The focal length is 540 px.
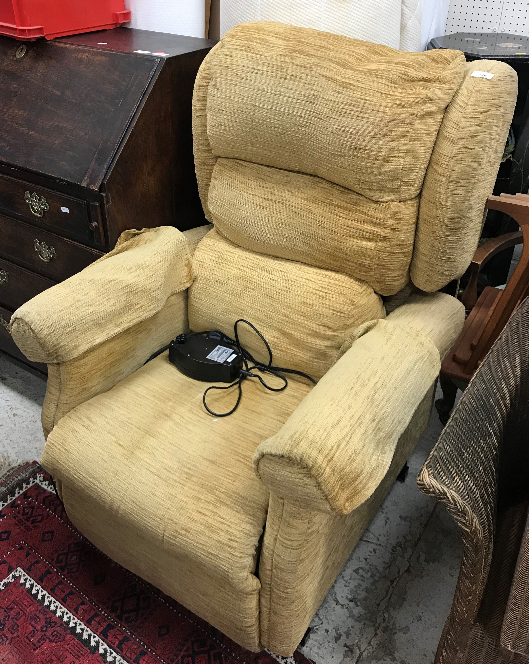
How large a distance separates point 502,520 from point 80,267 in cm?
109

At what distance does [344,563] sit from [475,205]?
2.62 feet

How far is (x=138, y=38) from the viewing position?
56.7 inches

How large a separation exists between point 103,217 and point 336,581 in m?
0.98

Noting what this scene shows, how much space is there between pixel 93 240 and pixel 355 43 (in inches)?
28.3

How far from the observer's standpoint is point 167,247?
1.24 m

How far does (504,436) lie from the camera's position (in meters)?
0.93

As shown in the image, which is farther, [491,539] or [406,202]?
[406,202]

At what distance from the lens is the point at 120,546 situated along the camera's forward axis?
1125mm

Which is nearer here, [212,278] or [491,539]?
[491,539]

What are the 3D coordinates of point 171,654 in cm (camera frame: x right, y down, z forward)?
(-19, 65, 109)

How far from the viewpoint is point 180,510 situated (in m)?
0.93

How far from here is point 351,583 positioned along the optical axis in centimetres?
123

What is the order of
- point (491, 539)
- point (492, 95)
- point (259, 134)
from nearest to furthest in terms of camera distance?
point (491, 539) → point (492, 95) → point (259, 134)

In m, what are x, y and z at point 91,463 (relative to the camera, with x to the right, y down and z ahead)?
(-0.32, 0.25, 1.02)

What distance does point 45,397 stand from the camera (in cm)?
124

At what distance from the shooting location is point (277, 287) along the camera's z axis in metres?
1.21

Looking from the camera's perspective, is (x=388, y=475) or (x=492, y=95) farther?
(x=388, y=475)

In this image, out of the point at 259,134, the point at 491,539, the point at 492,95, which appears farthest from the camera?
the point at 259,134

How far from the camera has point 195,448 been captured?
40.6 inches

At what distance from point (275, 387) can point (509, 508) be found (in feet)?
1.67

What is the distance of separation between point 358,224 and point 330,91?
0.26 meters

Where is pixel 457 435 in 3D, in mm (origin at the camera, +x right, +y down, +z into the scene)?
(266, 143, 750)
